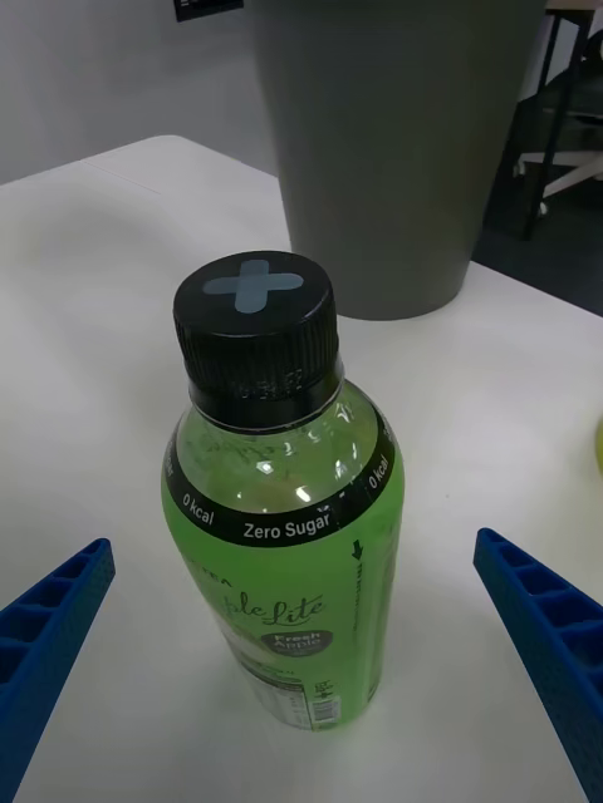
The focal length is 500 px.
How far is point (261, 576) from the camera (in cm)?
10.8
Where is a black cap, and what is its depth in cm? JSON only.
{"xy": [254, 339], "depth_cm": 8.1}
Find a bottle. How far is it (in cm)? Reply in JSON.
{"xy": [285, 497], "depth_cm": 10.1}
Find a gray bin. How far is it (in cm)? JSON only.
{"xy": [388, 148], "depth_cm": 31.0}
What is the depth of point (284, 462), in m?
0.10
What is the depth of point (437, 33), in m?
0.26
